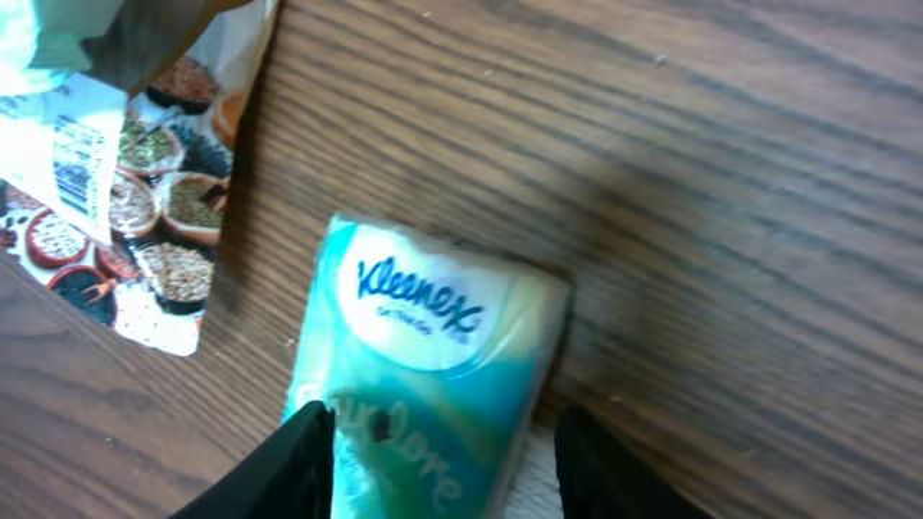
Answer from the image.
If objects were handed over in order from the top of the image to the bottom, which of the barcode or the packet near (434, 317) would be handed over last?
The packet
To pan the camera from the barcode toward the packet near (434, 317), which way should it turn, right or left?
Right
Were the photo reflected across its vertical midline, where would the barcode end up, left or right?
Right
